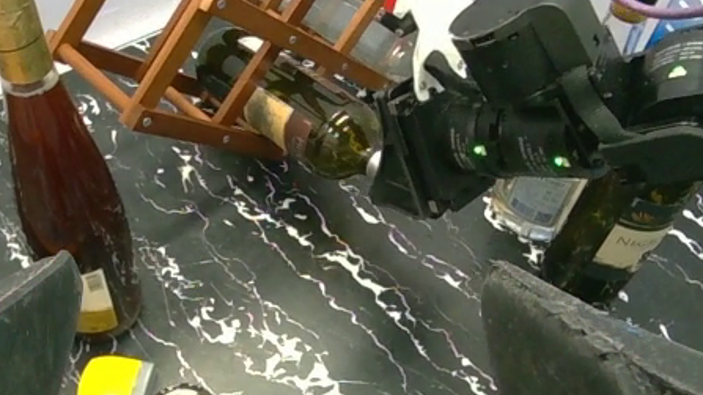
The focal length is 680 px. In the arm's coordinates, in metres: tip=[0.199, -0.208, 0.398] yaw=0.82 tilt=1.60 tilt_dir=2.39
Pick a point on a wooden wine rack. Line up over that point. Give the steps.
Wooden wine rack: at (162, 112)
Spot straight below the gripper: below the image
Gap right in the image: about -0.078 m
Gap up in the image: about 0.301 m
Image right, in the arm's axes = (cos(yaw), sin(yaw)) = (cos(0.82), sin(0.82)) = (0.682, 0.731)
Image up, in the arm's axes = (-sin(yaw), cos(yaw)) = (-0.731, 0.682)
Move = gap right * image right + gap up * image up = -0.078 * (0.682, 0.731) + 0.301 * (-0.731, 0.682) = (-0.273, 0.148) m
Goal = tip + move = (0.199, -0.208) + (-0.273, 0.148) = (-0.074, -0.060) m
Length of the move = sqrt((-0.273)^2 + 0.148^2) = 0.311 m
Lined up before the move (within 0.02 m)? 0.311 >= 0.02, so no
